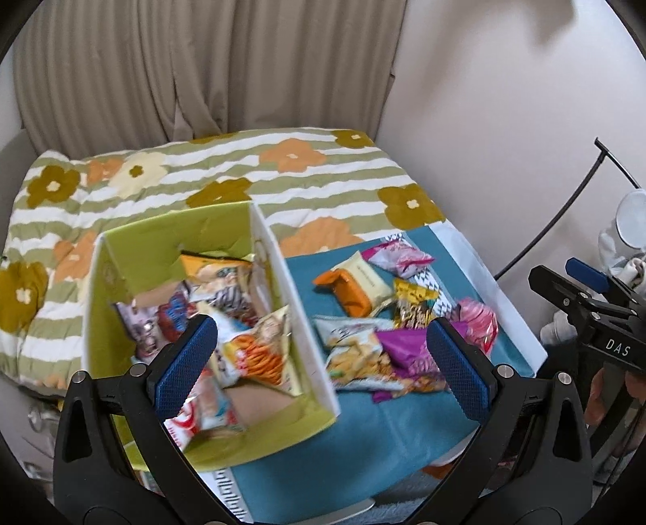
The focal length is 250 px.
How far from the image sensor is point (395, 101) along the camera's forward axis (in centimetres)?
117.4

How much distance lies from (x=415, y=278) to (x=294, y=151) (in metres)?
0.828

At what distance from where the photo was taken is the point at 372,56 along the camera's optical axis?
3.413 feet

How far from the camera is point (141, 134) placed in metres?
0.884

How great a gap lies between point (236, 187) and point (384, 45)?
1088mm

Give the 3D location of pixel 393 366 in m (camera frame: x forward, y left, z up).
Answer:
(0.286, -0.089, -0.152)

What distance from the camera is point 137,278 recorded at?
31.3 cm

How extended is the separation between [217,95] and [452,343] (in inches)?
51.31

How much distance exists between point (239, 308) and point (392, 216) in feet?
2.227

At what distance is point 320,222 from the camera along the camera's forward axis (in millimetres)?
805

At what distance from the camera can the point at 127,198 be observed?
2.326 ft

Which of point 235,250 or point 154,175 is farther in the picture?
point 154,175

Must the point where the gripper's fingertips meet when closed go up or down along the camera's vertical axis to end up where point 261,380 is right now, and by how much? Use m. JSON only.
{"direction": "down", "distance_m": 0.112}

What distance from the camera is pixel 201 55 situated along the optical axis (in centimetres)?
75.5

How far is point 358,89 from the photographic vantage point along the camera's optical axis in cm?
118.1

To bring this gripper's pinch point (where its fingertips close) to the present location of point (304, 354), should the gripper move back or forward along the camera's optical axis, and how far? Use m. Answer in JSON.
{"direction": "forward", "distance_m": 0.110}

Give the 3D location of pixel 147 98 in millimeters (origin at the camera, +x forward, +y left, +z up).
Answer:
(757, 802, 685)

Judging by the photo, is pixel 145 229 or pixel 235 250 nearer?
pixel 145 229

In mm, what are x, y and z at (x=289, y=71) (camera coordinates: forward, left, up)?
(1007, 172, 891)

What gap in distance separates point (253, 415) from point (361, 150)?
1.179 metres

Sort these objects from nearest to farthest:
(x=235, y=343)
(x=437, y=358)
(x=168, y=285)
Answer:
(x=437, y=358) < (x=235, y=343) < (x=168, y=285)

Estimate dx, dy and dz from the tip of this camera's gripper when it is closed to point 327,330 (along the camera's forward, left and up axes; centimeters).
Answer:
(18.8, -0.5, -7.3)

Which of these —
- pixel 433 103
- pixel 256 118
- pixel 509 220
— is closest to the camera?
pixel 509 220

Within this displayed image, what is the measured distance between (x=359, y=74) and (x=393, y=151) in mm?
488

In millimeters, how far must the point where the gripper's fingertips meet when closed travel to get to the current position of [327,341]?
199

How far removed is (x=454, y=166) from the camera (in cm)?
94.1
